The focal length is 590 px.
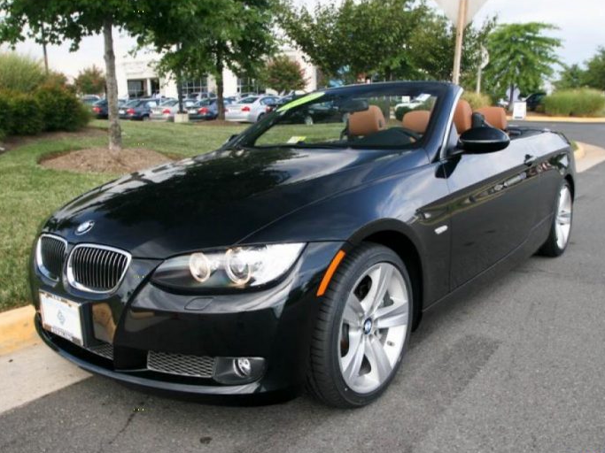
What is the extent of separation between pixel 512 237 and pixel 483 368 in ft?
3.78

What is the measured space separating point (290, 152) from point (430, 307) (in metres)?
1.25

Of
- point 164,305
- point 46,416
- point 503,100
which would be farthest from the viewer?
point 503,100

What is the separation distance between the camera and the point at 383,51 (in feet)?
72.3

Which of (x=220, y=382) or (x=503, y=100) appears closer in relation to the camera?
(x=220, y=382)

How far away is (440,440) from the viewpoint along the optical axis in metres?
2.46

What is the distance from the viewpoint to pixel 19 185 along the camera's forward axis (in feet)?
23.8

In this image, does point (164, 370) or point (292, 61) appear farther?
point (292, 61)

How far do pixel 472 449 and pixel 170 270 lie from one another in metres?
1.42

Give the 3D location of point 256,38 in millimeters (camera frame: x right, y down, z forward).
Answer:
(-1742, -7126, 22530)

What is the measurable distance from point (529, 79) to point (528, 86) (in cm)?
68

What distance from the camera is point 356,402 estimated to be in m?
2.61

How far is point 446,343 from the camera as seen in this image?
134 inches

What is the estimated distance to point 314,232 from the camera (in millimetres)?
2423

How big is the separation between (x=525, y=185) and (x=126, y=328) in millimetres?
2920

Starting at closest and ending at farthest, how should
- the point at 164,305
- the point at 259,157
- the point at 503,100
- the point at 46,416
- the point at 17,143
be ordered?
1. the point at 164,305
2. the point at 46,416
3. the point at 259,157
4. the point at 17,143
5. the point at 503,100

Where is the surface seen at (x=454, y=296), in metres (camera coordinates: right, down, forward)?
(0.86, 0.40, 3.32)

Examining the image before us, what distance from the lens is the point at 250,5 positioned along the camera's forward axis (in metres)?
21.3

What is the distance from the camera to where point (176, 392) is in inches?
90.8

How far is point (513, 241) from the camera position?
3.95m

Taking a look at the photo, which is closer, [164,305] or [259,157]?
[164,305]

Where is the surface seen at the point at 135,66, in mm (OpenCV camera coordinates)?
(-19788, -19000, 70902)

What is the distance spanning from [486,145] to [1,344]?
297cm
